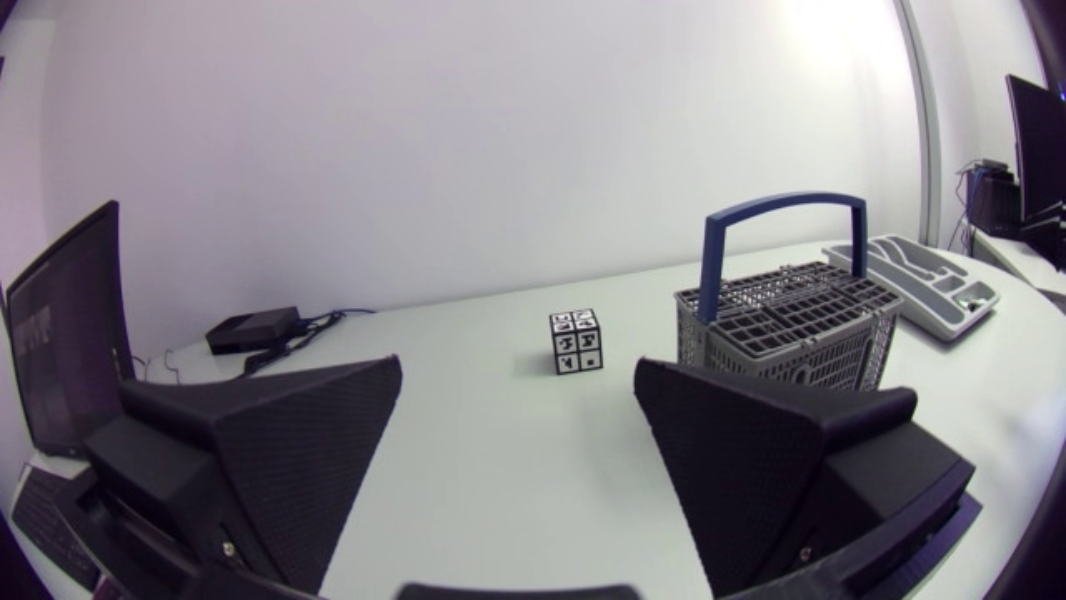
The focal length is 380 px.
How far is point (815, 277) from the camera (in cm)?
31.2
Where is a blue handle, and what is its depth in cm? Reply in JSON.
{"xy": [738, 214], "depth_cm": 25.4}
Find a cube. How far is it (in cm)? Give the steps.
Position in the image: (575, 324)
Edge pixels: (573, 310), (580, 370)
Apparent size = √((580 - 573)² + (370 - 310)²) = 60 px
Real size ≈ 7.8 cm
Depth = focal length · real size / apparent size = 380 · 7.8 / 60 = 49.4 cm
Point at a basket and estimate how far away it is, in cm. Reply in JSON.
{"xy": [797, 322], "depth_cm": 25.6}
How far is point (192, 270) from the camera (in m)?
0.790
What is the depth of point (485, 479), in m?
0.314
